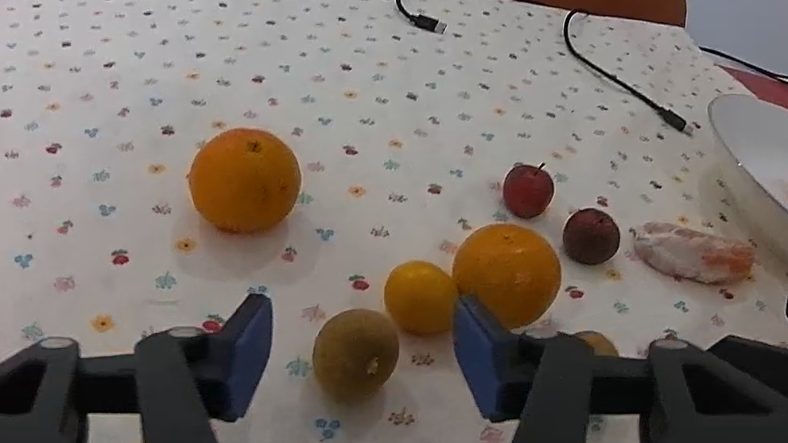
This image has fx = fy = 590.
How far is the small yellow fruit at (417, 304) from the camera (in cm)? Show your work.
True size ≈ 2.5 cm
Opposite edges: (412, 333), (426, 262)
Size in pixels = √((426 - 412)² + (333 - 262)²) = 72 px
Distance = focal length · true size / size in pixels = 590 · 2.5 / 72 = 20.5 cm
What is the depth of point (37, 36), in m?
0.34
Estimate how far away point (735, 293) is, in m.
0.24
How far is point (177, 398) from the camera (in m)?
0.08
